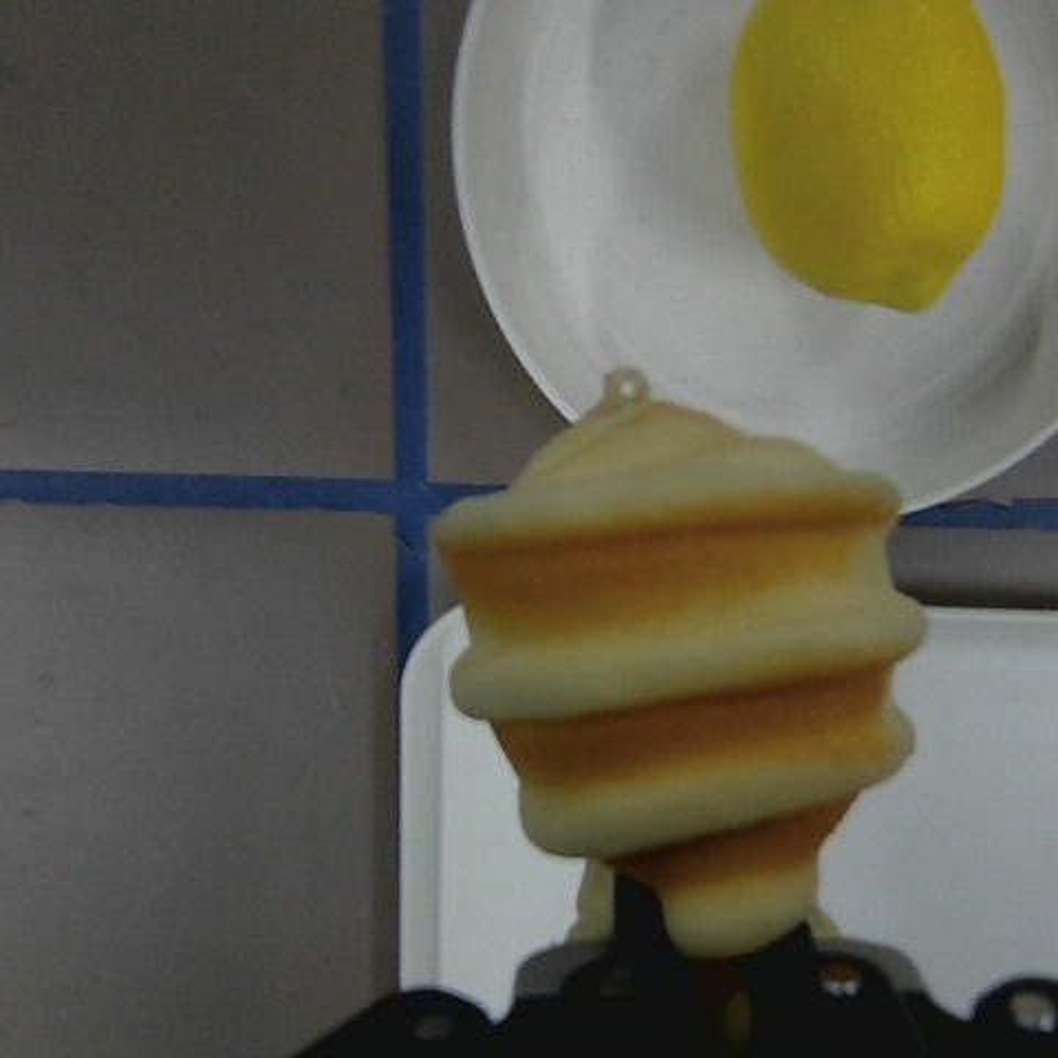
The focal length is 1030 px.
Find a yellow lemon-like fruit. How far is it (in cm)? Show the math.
Pixel: (873, 131)
Edges: (735, 156), (1003, 156)
Size in the image = 1003 - 735 = 268 px
Actual size ≈ 6.4 cm
Distance = focal length · actual size / size in the image = 1030 · 6.4 / 268 = 24.6 cm
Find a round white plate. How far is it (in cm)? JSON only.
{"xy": [574, 221], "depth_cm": 29.1}
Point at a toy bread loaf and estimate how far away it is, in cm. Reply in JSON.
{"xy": [673, 684], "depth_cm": 12.3}
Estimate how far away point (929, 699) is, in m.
0.335
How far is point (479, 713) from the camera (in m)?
0.129
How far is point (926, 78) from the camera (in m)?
0.231
